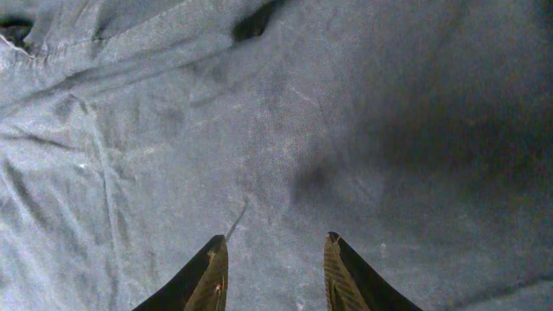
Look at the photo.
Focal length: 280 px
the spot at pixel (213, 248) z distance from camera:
8.0 cm
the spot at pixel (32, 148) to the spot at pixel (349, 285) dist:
24.2 cm
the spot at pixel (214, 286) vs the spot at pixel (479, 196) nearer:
the spot at pixel (214, 286)
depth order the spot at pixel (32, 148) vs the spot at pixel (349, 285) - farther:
the spot at pixel (32, 148)
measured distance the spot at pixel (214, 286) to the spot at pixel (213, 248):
1.0 cm
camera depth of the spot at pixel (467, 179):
12.5 cm
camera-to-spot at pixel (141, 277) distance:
19.2 cm
